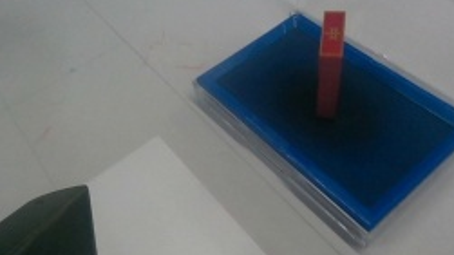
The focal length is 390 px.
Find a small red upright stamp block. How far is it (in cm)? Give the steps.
Location: (330, 62)
Edges: (325, 116), (335, 12)
Size in the image = sqrt((335 - 325)^2 + (116 - 12)^2) = 104 px
Actual size: about 5.1 cm
Depth = focal length * actual size / size in the image = 390 * 5.1 / 104 = 19.1 cm
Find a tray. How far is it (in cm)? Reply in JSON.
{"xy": [357, 140], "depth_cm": 19.9}
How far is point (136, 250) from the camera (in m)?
0.197
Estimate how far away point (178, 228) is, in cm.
20.0
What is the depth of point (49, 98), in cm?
26.1
